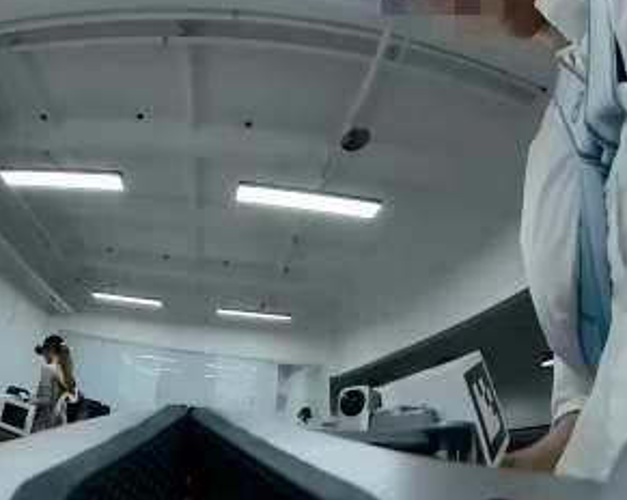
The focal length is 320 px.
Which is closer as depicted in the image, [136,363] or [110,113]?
[110,113]

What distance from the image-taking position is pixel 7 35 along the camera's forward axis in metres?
1.468

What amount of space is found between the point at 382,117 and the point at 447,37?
88.4cm

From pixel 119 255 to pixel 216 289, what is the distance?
190.7 centimetres

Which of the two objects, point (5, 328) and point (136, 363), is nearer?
point (5, 328)

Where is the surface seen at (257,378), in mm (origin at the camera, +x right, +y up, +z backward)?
(-875, -2240, -5447)

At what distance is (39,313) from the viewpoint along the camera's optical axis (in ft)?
13.656

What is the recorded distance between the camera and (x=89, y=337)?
458.5 cm

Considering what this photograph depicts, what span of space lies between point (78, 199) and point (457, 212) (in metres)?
4.692

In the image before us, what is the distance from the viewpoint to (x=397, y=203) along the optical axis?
13.534ft

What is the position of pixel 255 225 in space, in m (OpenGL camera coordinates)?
(-0.768, 0.340, -4.392)

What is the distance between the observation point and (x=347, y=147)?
2213mm

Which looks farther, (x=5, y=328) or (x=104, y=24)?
(x=5, y=328)

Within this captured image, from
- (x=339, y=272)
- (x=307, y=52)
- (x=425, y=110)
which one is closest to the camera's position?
(x=307, y=52)

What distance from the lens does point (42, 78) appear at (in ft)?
6.423

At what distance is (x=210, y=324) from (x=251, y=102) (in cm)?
407.2

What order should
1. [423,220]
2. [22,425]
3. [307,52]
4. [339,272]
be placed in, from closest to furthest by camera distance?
[22,425]
[307,52]
[423,220]
[339,272]

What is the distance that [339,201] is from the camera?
8.815 feet

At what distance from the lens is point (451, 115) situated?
3029mm

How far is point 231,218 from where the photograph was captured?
423.2 cm

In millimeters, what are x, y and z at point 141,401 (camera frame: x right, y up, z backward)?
(-2666, -2576, -4515)

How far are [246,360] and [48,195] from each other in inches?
165.59

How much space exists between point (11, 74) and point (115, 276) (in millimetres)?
4176
